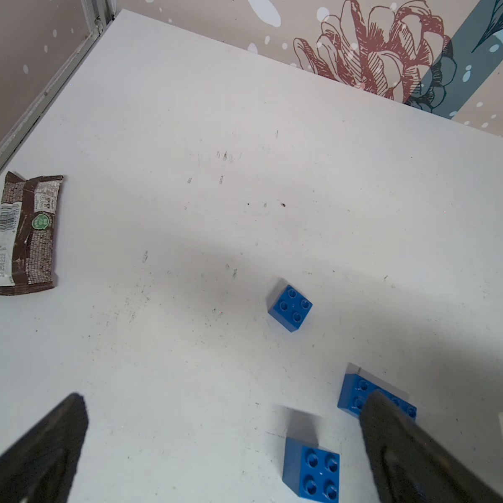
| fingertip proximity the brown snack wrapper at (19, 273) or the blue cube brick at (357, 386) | the blue cube brick |
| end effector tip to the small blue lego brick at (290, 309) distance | 20.3 cm |
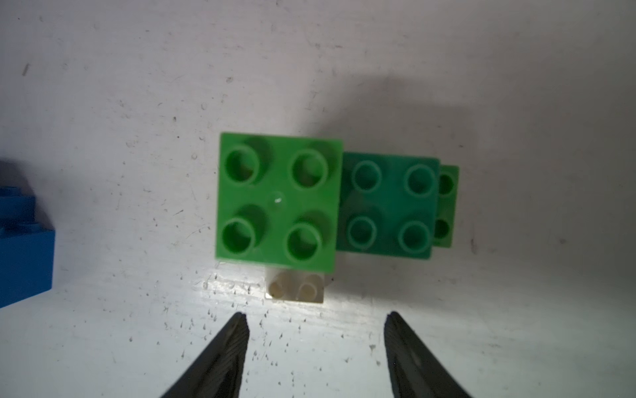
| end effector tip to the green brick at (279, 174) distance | 6.9 cm |
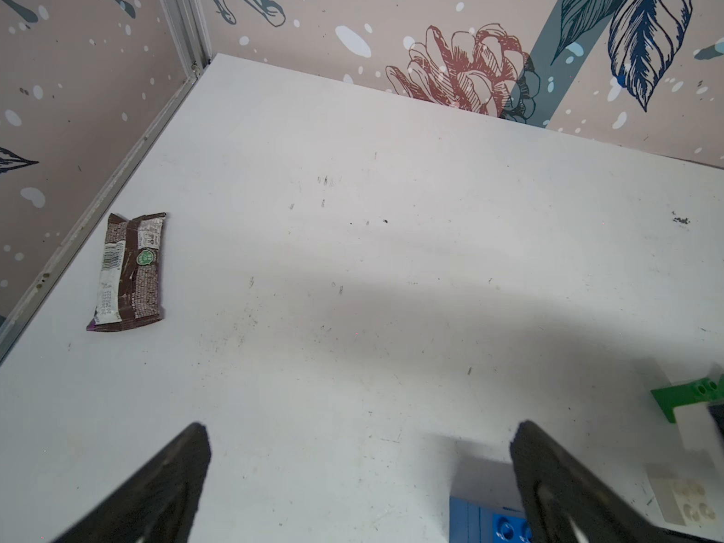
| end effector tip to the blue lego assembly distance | 22.5 cm |
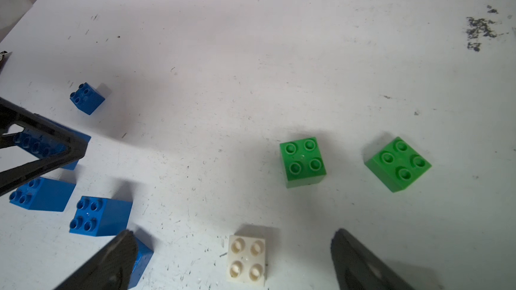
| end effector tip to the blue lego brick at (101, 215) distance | 15.9 cm |
